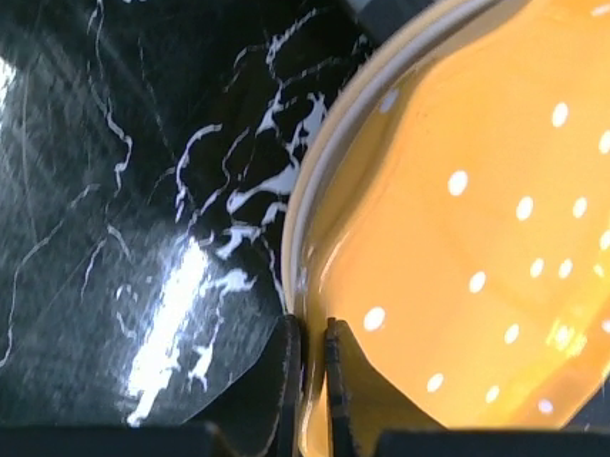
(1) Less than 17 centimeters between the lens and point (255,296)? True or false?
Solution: false
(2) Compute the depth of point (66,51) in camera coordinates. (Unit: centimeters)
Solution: 19.4 centimeters
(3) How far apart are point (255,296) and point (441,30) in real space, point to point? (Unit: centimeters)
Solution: 13.6 centimeters
